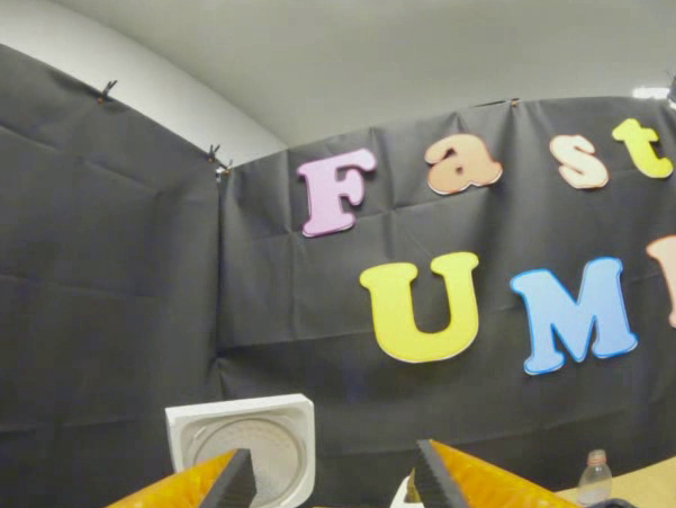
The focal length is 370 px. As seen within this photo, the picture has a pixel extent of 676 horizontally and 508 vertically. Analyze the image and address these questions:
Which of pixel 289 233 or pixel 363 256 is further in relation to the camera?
pixel 289 233

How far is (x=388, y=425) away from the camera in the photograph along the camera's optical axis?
875 millimetres

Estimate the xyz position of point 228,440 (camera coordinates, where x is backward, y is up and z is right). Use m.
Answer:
(-0.473, -0.330, -0.172)

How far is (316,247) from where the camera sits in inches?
47.25

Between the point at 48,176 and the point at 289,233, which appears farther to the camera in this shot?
the point at 289,233

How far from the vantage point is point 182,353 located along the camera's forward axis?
3.436ft

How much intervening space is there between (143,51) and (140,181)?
69.77 inches

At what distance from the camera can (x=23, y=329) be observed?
22.97 inches

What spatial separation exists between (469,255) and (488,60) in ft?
7.14

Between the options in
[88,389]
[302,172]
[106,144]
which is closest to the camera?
[88,389]

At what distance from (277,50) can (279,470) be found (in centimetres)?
276.5

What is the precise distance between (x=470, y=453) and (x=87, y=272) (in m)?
1.19

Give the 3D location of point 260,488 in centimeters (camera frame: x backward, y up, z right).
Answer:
(-48.7, -45.7, -13.4)

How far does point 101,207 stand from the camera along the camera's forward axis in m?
0.91

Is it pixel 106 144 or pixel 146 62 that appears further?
pixel 146 62

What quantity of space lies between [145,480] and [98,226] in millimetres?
849

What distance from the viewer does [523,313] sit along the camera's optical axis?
0.87 metres

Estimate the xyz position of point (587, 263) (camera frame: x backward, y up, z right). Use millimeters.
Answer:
(-852, -7, 717)

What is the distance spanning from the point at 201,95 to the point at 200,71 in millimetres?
242

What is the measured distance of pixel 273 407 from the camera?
0.52 m

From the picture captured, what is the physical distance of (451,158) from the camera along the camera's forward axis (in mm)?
1147

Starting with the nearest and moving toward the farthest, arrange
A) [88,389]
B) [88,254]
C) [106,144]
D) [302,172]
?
[88,389], [88,254], [106,144], [302,172]

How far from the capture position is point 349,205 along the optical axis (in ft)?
4.00
